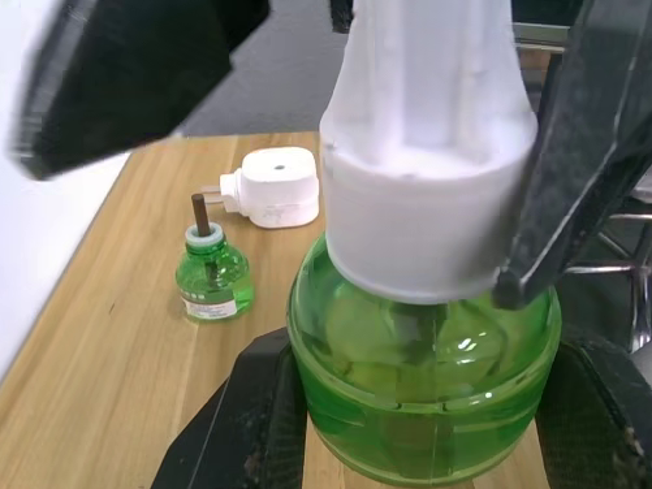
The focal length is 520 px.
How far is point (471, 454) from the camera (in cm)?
7.6
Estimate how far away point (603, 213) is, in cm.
6.0
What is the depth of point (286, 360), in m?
0.076
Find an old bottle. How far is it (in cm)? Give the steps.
Position in the image: (208, 277)
Edges: (176, 268), (235, 248)
Size in the image = sqrt((235 - 176)^2 + (268 - 248)^2) = 62 px
Actual size: about 3.7 cm
Distance from the camera = focal length * actual size / size in the image = 520 * 3.7 / 62 = 31.0 cm
